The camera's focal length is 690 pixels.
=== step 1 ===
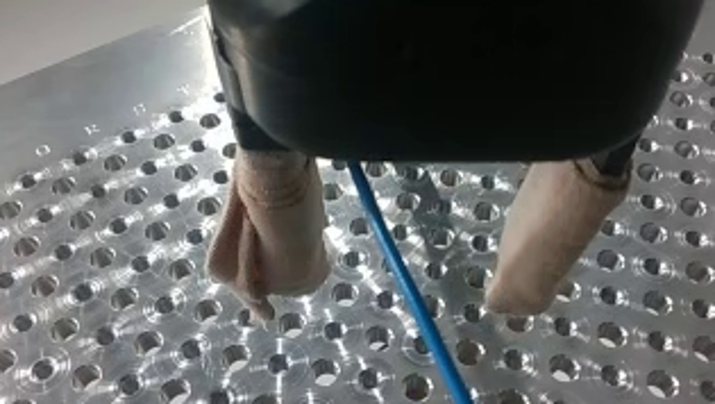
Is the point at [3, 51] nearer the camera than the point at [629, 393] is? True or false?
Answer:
False
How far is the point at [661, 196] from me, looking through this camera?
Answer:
Depth: 9.7 inches.
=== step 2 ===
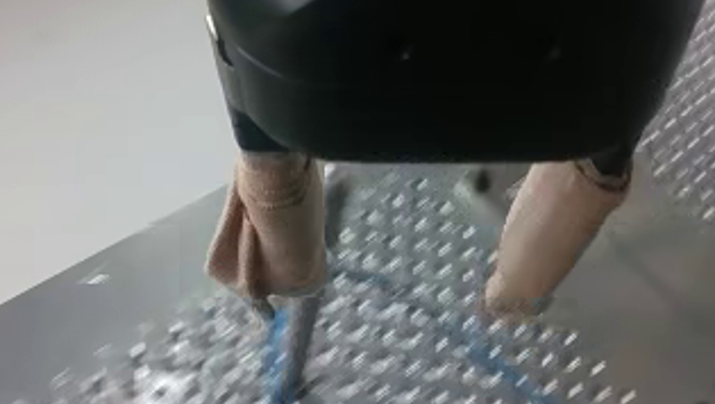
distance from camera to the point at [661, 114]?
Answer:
Maybe 18.6 inches.
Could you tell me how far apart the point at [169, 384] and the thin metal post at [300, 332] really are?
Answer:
They're about 3.2 inches apart.
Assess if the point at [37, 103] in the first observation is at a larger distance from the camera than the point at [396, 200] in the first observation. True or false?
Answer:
True
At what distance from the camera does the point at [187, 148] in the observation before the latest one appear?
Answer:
It's 10.7 inches away.
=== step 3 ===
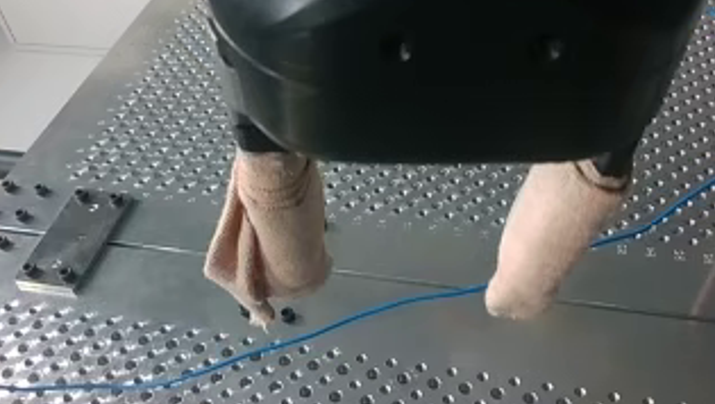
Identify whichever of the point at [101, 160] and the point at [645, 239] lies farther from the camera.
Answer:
It's the point at [101, 160].
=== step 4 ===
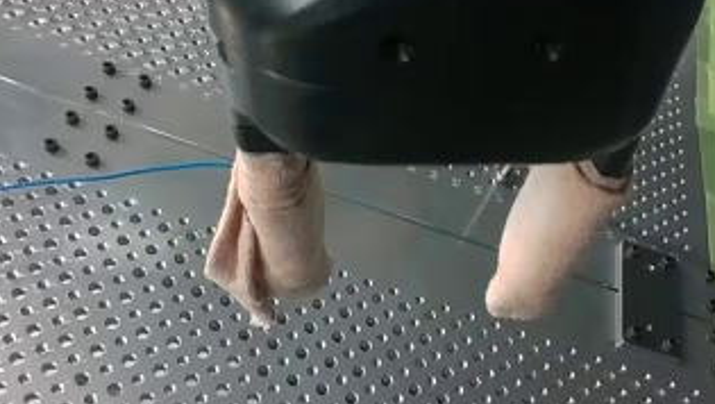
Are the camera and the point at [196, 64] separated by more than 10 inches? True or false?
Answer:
True
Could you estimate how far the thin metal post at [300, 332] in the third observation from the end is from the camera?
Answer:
I'd estimate 11.1 inches.
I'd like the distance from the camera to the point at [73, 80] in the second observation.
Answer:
About 16.3 inches from the camera.
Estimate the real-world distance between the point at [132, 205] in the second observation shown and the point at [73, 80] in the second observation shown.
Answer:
About 3.8 inches.
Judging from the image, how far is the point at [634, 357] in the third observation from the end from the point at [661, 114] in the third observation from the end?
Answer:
7.5 inches or so.
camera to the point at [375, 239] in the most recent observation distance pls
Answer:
About 20.7 inches from the camera.
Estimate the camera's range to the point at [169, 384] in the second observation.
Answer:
It's 12.6 inches away.
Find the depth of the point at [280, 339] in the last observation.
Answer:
I'd say 18.0 inches.
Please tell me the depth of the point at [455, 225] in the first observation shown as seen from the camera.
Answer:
Somewhere near 9.5 inches.
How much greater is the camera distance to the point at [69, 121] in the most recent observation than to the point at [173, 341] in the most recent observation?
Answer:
Around 3.1 inches, I think.
